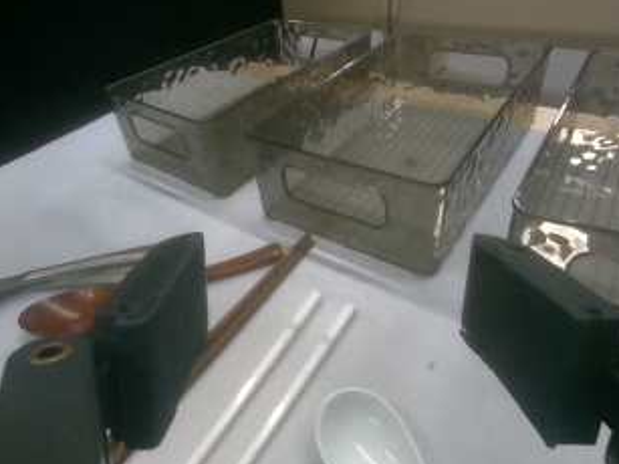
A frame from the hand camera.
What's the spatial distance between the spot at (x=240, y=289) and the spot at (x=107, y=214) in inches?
6.7 inches
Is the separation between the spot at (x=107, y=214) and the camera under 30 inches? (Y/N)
Y
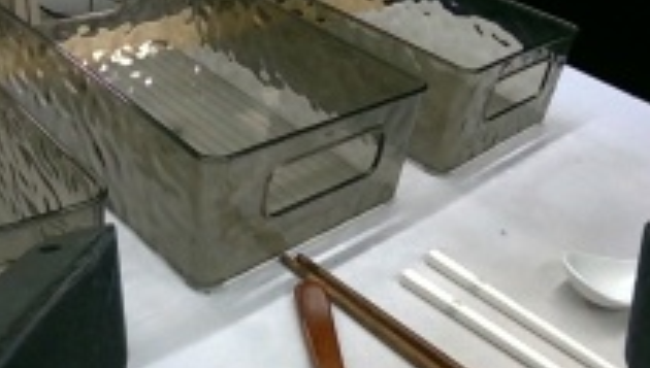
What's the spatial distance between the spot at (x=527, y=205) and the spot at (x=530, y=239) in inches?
1.4 inches
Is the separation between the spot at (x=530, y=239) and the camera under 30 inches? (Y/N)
Y
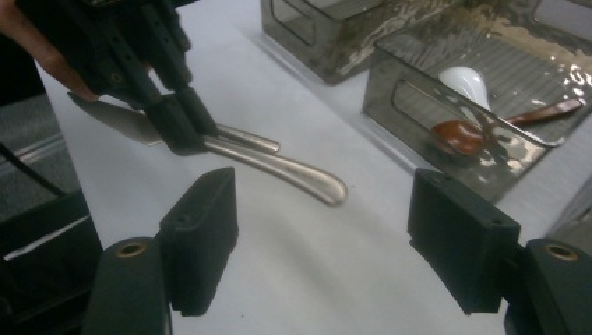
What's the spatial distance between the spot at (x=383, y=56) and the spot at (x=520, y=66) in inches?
8.8 inches
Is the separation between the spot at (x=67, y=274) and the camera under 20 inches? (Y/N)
Y
